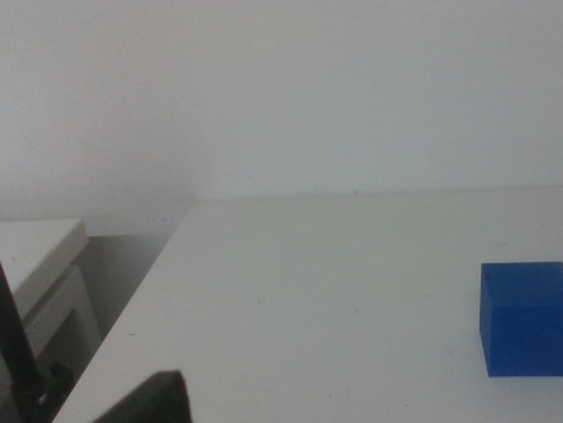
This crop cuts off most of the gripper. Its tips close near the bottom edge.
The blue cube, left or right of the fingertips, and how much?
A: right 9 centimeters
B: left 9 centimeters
A

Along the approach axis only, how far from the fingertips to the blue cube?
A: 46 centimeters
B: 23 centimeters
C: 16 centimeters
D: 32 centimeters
B

